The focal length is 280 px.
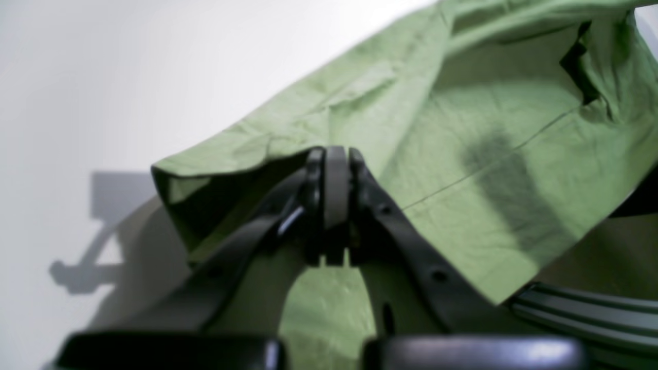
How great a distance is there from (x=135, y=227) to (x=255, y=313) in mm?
183

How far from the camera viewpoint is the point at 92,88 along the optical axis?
0.205 m

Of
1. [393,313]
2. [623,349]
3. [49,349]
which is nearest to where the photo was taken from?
[393,313]

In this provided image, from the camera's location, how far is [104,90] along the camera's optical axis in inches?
8.13

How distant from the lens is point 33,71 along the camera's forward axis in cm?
19.7

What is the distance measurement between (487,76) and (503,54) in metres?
0.035

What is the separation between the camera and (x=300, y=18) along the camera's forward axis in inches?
9.83

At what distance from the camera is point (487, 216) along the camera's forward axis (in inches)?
10.47

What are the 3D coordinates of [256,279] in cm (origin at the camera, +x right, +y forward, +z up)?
(-1.9, 6.9, -2.2)

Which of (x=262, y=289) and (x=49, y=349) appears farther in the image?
(x=49, y=349)

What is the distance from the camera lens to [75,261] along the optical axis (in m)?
0.191

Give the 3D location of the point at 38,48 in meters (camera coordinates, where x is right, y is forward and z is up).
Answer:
(-0.216, 0.199, 0.102)

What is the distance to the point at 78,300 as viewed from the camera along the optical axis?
188 millimetres

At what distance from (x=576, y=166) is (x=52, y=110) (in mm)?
482

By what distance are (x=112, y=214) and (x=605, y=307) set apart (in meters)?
0.461

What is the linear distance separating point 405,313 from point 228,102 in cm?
21.6

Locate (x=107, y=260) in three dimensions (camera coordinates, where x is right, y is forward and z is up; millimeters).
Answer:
(-161, 196, -52)

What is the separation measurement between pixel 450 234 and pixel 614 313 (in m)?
0.198

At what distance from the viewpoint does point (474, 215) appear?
0.858 feet

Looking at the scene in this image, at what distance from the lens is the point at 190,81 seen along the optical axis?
0.727 feet

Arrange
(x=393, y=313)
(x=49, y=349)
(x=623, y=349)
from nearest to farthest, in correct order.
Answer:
(x=393, y=313) < (x=49, y=349) < (x=623, y=349)

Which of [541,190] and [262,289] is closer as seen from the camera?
[262,289]

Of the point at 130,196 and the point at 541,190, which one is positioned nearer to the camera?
the point at 130,196
